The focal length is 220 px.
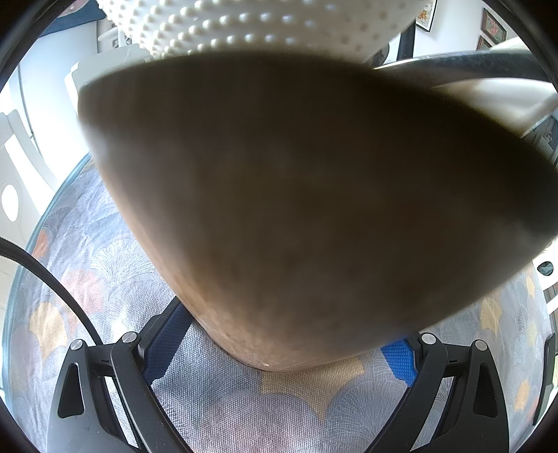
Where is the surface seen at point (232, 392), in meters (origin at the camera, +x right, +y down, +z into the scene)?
(-0.020, 0.073, 0.078)

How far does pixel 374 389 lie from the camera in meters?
0.081

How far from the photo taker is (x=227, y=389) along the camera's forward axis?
78mm

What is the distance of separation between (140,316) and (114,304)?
2.1 centimetres

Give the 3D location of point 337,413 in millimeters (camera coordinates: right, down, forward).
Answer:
(30, 88, 74)

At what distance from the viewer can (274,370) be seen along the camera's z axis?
0.088 metres

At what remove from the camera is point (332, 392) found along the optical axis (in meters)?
0.082

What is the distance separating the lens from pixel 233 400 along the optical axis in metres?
0.075

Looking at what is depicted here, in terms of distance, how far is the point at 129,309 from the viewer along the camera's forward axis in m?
0.097

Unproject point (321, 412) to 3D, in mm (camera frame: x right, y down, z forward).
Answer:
(22, 86, 75)

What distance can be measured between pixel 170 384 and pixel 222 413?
0.093ft

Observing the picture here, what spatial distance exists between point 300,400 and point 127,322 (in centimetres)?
10.0

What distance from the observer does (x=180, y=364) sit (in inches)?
3.23

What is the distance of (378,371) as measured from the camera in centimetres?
8.6

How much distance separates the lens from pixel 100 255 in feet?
0.369
